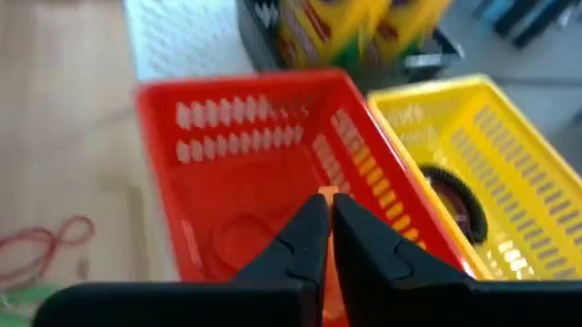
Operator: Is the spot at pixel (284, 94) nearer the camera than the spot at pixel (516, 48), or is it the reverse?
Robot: the spot at pixel (284, 94)
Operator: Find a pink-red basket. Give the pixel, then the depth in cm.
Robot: (253, 167), 20.6 cm
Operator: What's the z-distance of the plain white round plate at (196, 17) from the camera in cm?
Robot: I'd need a view that shows the plain white round plate, and this one doesn't.
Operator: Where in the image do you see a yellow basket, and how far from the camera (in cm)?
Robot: (516, 179), 22.8 cm
